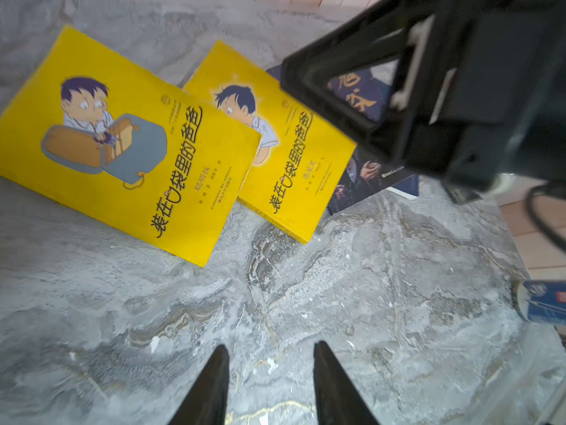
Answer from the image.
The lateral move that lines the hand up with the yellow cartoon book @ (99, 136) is 16.6 centimetres left.
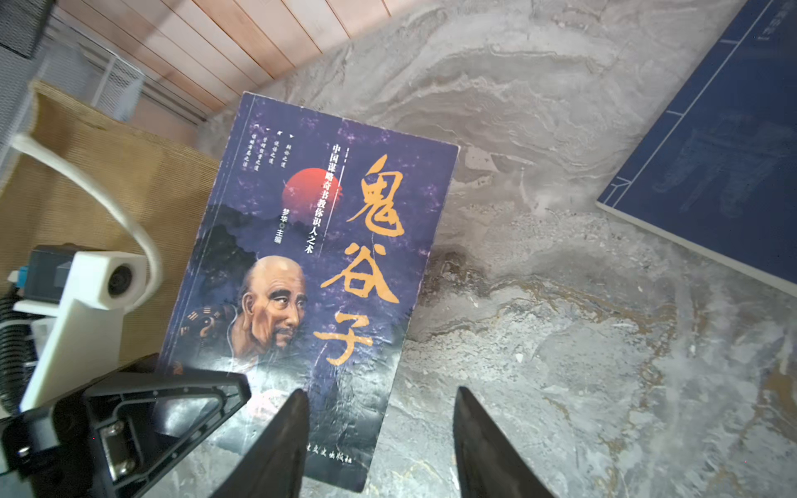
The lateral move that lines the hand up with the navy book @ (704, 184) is 19.1 centimetres right.
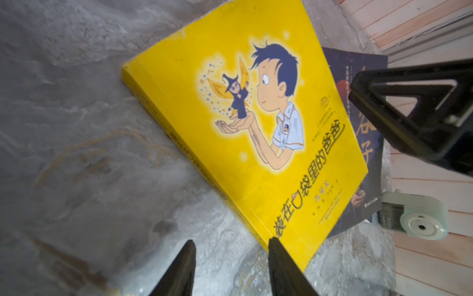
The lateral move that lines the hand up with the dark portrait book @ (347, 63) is 14.2 centimetres right.
